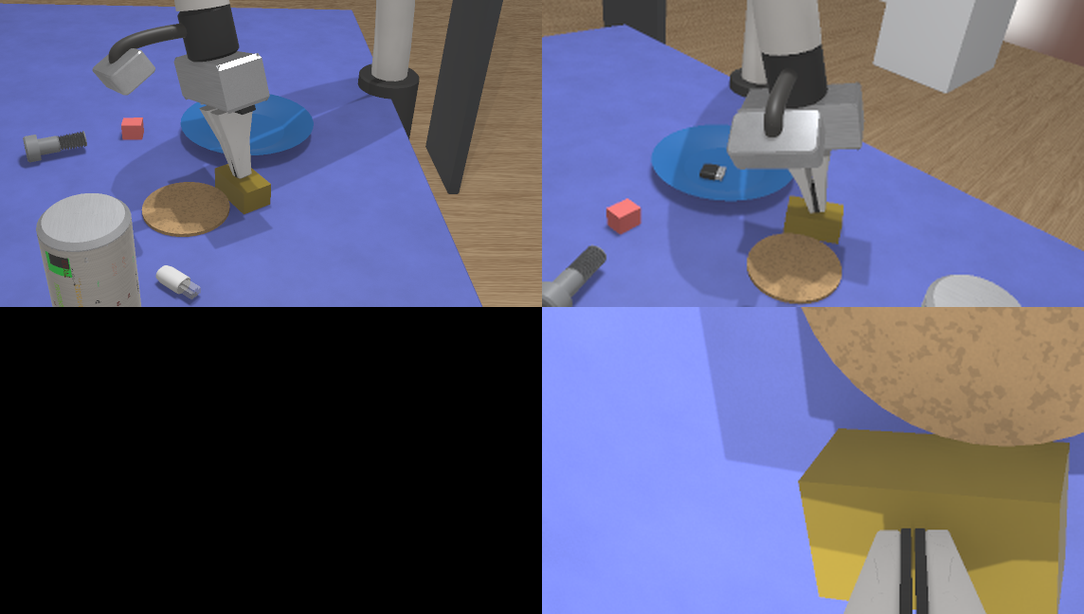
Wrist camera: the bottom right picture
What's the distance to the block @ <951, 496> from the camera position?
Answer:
approx. 5.8in
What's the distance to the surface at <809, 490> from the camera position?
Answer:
approx. 6.3in
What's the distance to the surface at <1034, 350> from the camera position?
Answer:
approx. 5.7in
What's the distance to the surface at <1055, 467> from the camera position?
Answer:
approx. 5.9in
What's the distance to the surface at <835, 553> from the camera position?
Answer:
approx. 6.6in
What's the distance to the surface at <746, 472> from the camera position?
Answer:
approx. 7.9in
